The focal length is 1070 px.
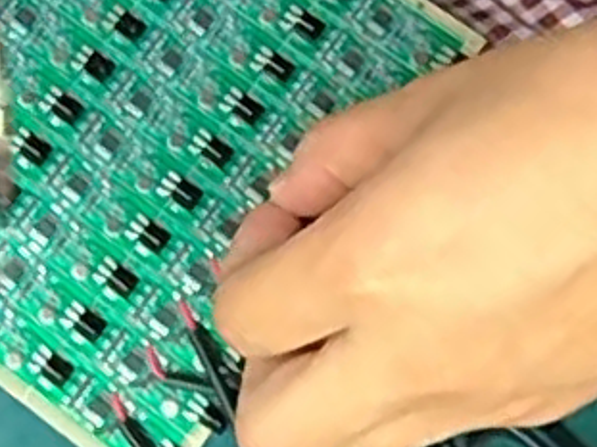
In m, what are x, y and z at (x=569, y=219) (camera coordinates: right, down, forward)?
(0.048, -0.001, 0.198)

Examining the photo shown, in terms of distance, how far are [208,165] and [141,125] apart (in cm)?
2.0

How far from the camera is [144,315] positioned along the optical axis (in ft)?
0.871

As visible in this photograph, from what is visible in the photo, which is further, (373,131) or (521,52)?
(373,131)

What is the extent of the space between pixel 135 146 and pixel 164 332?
4.7cm

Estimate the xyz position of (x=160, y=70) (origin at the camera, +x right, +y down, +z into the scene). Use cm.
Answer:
(-3.6, -4.0, 27.2)

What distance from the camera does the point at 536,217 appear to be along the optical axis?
19.8 cm

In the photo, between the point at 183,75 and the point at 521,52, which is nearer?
the point at 521,52

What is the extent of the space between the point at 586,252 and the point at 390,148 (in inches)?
1.87

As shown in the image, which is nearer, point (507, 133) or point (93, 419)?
point (507, 133)

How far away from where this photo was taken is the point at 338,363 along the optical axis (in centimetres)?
22.0

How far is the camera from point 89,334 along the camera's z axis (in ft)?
0.865

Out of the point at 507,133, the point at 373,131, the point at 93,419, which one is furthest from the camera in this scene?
the point at 93,419

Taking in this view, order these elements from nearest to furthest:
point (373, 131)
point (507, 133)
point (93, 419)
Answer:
point (507, 133) < point (373, 131) < point (93, 419)

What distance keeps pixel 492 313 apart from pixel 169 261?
0.092 meters

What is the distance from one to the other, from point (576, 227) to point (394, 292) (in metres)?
0.034

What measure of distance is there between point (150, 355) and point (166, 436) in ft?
0.064

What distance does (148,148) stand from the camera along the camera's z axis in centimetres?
27.0

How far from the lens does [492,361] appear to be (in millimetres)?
211

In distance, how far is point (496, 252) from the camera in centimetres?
20.0

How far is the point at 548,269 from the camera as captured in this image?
0.662ft

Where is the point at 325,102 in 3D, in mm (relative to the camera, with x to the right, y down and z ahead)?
(7, -31, 276)

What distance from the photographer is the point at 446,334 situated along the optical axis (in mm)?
207
